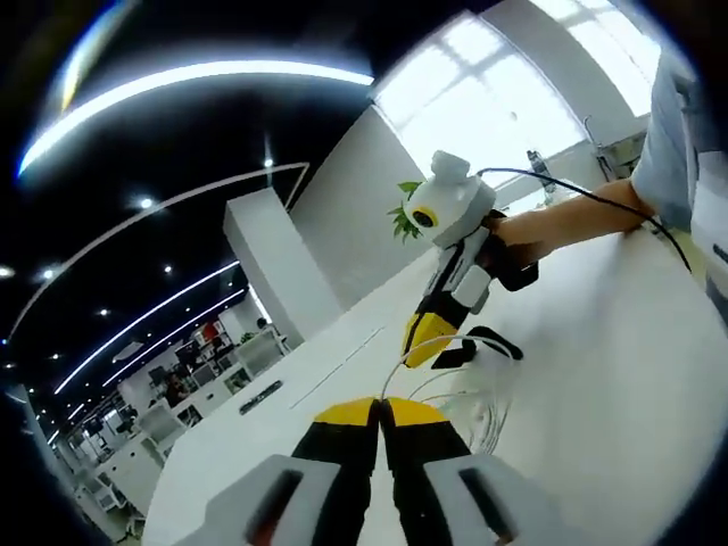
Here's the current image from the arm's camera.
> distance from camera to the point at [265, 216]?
109.1 in
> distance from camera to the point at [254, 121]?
72.3 in
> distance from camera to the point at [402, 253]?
116.3 in
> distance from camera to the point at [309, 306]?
112.6 in
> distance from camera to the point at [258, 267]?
103.7 in
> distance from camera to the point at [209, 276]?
162.3 in
